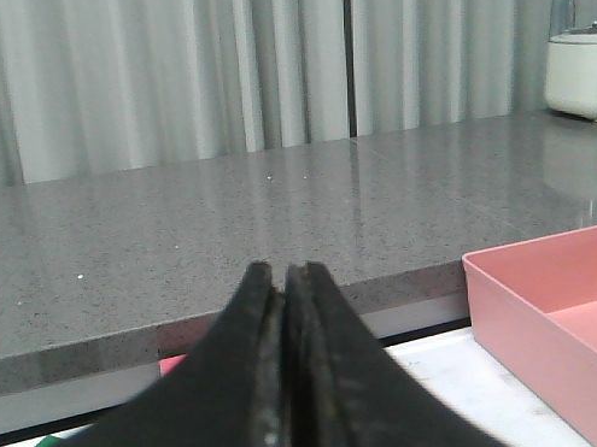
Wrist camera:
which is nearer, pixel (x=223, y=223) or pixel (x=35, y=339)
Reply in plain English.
Of pixel (x=223, y=223) and pixel (x=35, y=339), the shallower in depth is pixel (x=35, y=339).
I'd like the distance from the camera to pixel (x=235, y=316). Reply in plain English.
Seen from the camera, pixel (x=235, y=316) lies at a depth of 9.8 cm.
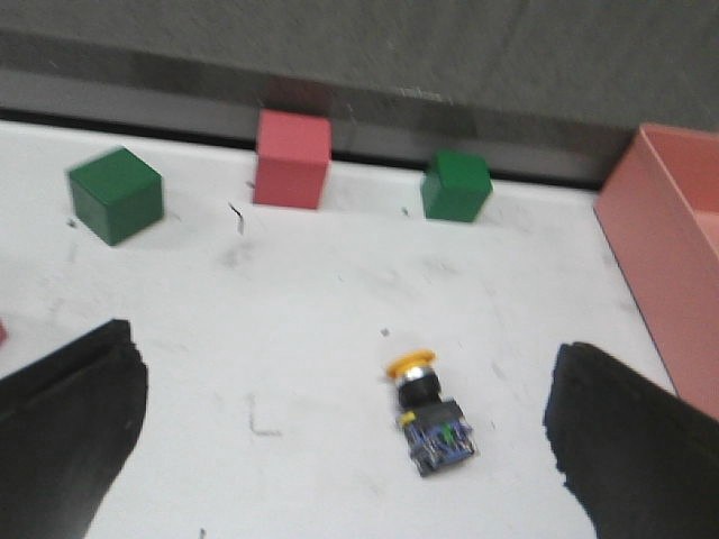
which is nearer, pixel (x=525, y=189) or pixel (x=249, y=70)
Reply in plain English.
Of pixel (x=525, y=189) and pixel (x=249, y=70), the shallower in depth is pixel (x=249, y=70).
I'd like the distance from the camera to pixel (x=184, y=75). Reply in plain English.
Seen from the camera, pixel (x=184, y=75) lies at a depth of 45.9 cm.
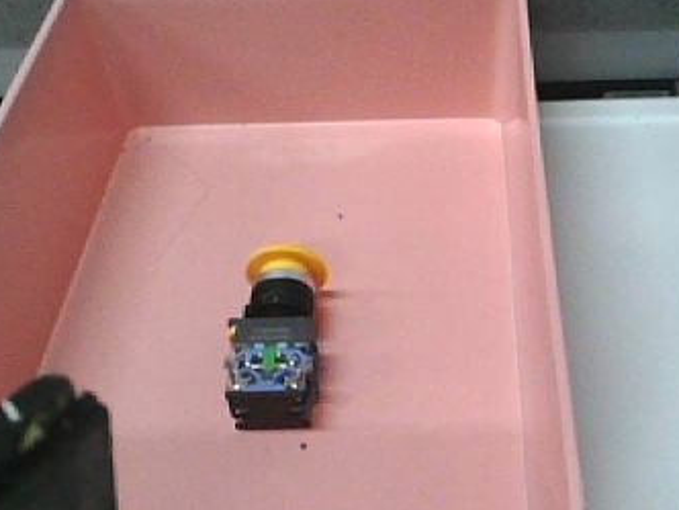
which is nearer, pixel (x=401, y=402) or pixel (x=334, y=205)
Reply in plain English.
Of pixel (x=401, y=402) and pixel (x=334, y=205), the shallower in depth is pixel (x=401, y=402).
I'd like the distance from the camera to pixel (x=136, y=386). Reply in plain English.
Seen from the camera, pixel (x=136, y=386) lies at a depth of 46.8 cm.
